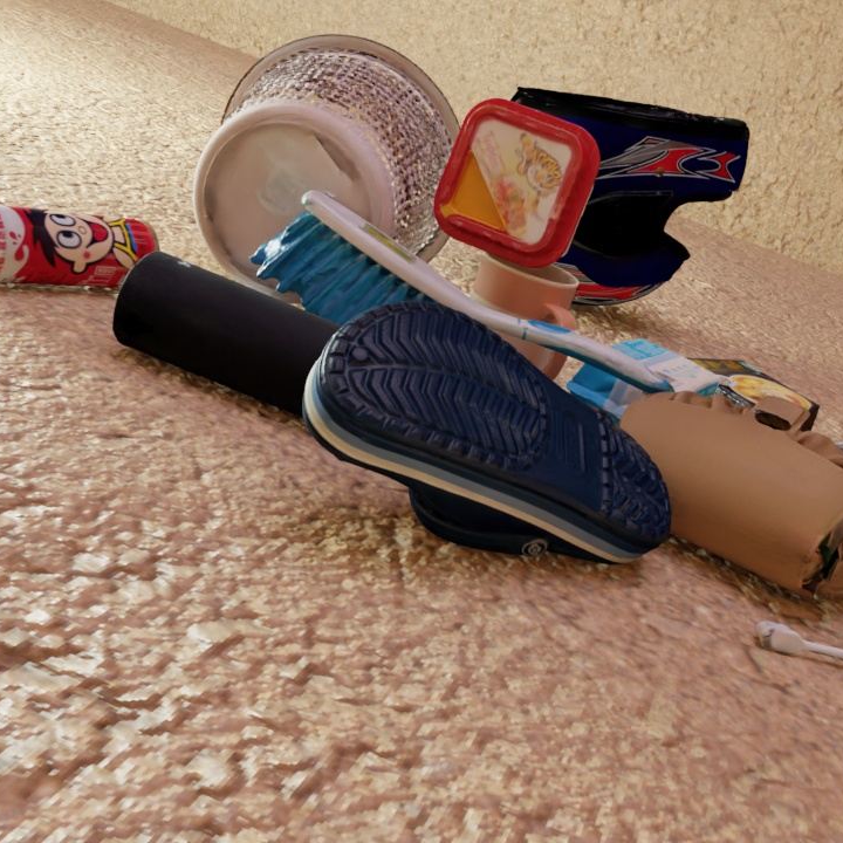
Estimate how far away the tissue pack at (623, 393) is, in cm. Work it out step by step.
Edges: (566, 387), (719, 377)
Real size ≈ 13.0 cm
Apparent size = √((719 − 566)² + (387 − 377)²) = 153 px
Focal length ≈ 1070 px
Distance from the camera = focal length × real size ÷ apparent size = 1070 × 13.0 ÷ 153 = 90.9 cm
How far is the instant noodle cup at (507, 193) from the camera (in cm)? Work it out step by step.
Edges: (545, 112), (490, 256)
Real size ≈ 12.6 cm
Apparent size = √((545 − 490)² + (256 − 112)²) = 154 px
Distance from the camera = focal length × real size ÷ apparent size = 1070 × 12.6 ÷ 154 = 87.5 cm
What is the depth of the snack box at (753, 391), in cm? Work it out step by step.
Edges: (692, 358), (811, 428)
Real size ≈ 13.4 cm
Apparent size = √((811 − 692)² + (428 − 358)²) = 138 px
Distance from the camera = focal length × real size ÷ apparent size = 1070 × 13.4 ÷ 138 = 103.9 cm
